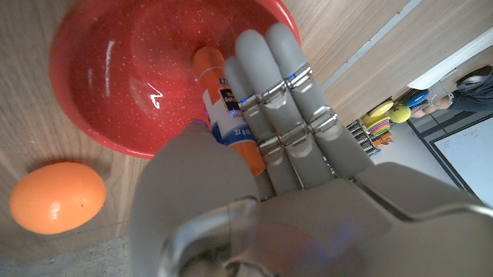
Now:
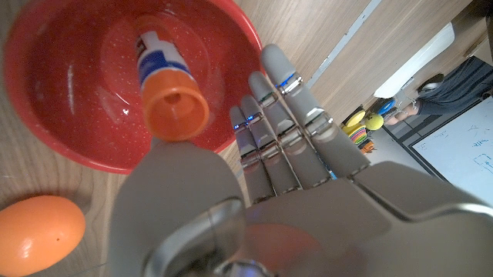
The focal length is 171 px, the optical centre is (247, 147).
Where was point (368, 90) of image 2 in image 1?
[404, 80]
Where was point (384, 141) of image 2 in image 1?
[403, 134]
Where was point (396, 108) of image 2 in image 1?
[427, 101]
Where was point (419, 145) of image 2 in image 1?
[442, 142]
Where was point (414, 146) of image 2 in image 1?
[436, 143]
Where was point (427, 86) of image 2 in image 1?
[470, 79]
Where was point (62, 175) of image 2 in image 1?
[84, 144]
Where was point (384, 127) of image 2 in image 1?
[408, 120]
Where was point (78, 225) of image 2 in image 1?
[99, 193]
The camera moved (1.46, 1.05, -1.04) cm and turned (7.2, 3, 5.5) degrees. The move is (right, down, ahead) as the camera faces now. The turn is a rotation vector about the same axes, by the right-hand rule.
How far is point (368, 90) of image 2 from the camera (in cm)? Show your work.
In image 1: (404, 80)
Lens distortion: small, but non-square pixels can throw off triangulation
Estimated depth ≈ 41.1 cm
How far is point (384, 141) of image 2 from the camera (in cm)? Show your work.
In image 1: (403, 134)
Lens distortion: small
Without the rotation = (403, 134) rotated by (-7.2, -3, -5.5) degrees = (386, 142)
Disparity in x = 386 − 384 = 2 px, too small to triangulate
Estimated depth ≈ 182.3 cm
